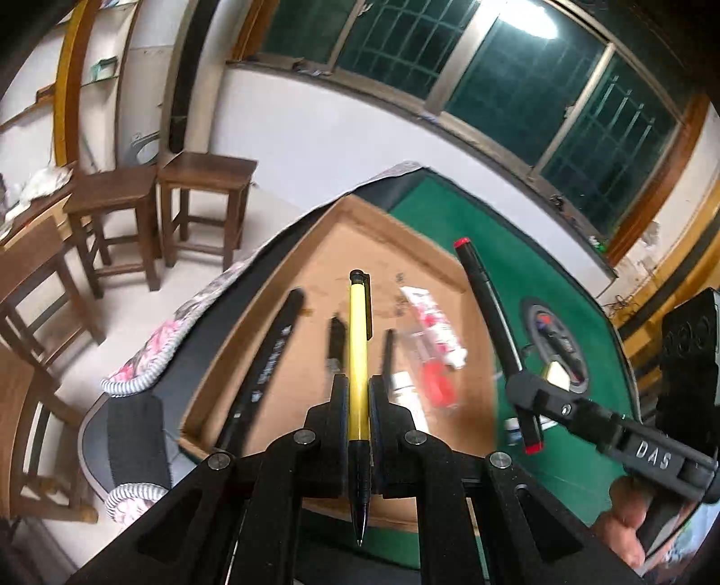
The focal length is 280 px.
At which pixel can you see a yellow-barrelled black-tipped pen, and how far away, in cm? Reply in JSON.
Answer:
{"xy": [359, 351], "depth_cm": 13.1}

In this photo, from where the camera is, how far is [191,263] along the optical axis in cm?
112.5

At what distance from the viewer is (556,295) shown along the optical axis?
54.5 cm

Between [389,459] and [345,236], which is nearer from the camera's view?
[389,459]

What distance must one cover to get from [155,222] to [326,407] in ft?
4.137

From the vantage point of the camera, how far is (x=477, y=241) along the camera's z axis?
0.512 metres

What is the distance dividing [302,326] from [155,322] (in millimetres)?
1025

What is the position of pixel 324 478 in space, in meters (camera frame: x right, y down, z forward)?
(-0.009, 0.045, 0.064)

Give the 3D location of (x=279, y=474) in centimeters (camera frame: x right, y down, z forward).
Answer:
(-2.0, 4.2, 6.0)

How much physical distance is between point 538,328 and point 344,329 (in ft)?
1.200

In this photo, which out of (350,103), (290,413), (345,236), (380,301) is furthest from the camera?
(350,103)

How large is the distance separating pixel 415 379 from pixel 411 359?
1.9cm

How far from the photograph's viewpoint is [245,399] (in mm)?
153

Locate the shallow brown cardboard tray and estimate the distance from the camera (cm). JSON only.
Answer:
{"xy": [342, 225], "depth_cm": 33.1}

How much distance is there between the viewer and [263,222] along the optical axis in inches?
58.53

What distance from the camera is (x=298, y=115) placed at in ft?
4.191

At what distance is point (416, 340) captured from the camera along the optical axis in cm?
26.2

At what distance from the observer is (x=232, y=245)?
1037 mm

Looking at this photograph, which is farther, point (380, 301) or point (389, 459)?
point (380, 301)
